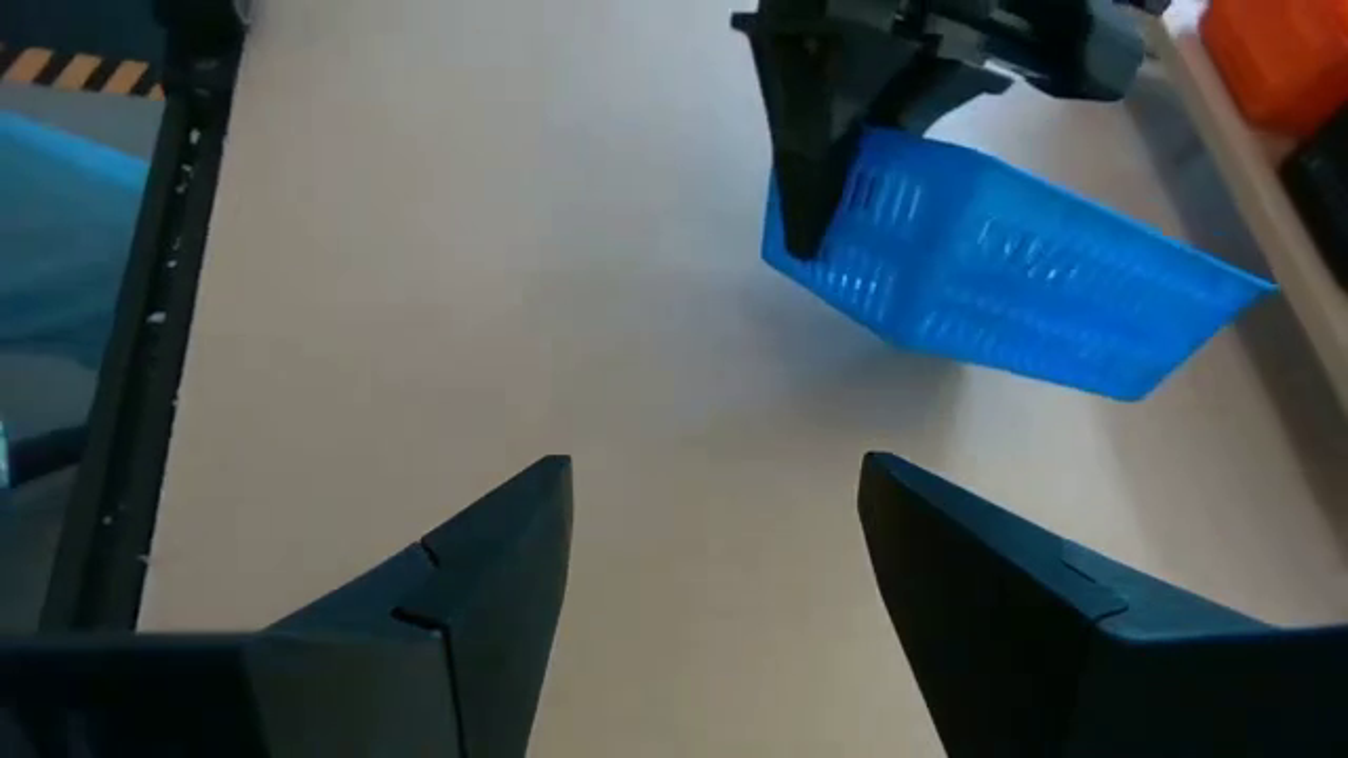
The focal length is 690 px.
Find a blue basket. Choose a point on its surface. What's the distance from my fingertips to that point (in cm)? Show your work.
Where the fingertips would meet: pixel (740, 497), depth ≈ 10.9 cm
Blue basket: pixel (1003, 276), depth ≈ 21.0 cm
Ahead = object depth - fingertip depth = 21.0 - 10.9 = 10.1 cm
Right of the fingertips ≈ 9.1 cm
Down from the fingertips ≈ -5.1 cm
Distance = √(ahead² + right² + down²) = √(10.1² + 9.1² + (-5.1)²) = 14.5 cm
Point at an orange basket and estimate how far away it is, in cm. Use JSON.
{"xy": [1275, 41], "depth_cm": 39.3}
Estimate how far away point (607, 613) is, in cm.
22.0
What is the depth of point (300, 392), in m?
0.219
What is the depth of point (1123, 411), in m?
0.333
